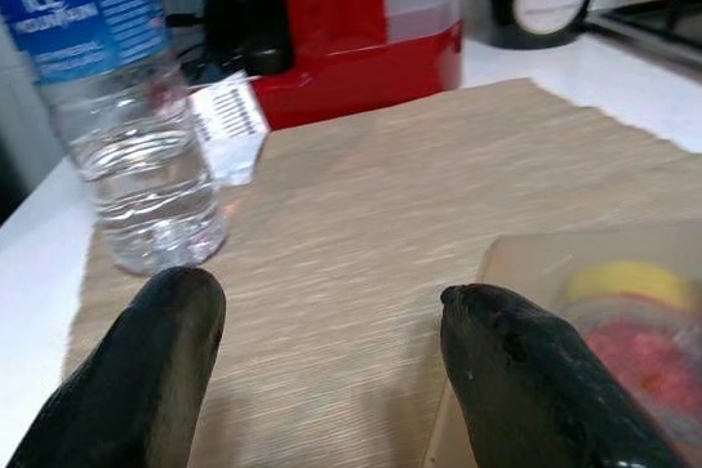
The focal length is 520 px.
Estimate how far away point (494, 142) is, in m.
0.326
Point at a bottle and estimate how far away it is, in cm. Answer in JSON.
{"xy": [78, 5], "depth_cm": 18.5}
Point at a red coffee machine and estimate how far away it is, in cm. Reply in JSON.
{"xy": [373, 9], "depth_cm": 36.0}
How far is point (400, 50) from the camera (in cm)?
37.7
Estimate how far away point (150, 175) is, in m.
0.232
